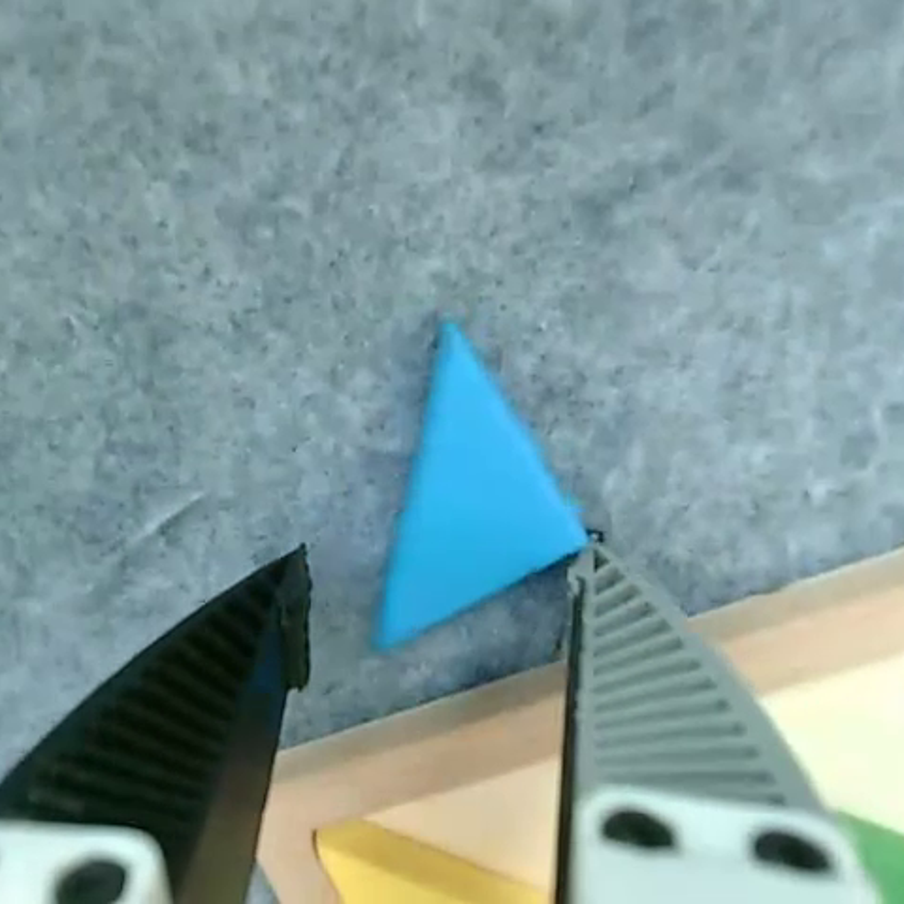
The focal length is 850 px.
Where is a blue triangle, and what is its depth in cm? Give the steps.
Pixel: (488, 518)
Opposite edges: (408, 484), (579, 522)
Apparent size = √((579 - 408)² + (522 - 484)²) = 175 px
Real size ≈ 2.3 cm
Depth = focal length · real size / apparent size = 850 · 2.3 / 175 = 11.2 cm
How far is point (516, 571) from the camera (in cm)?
11.5
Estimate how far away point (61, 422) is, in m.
0.121
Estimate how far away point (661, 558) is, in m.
0.122
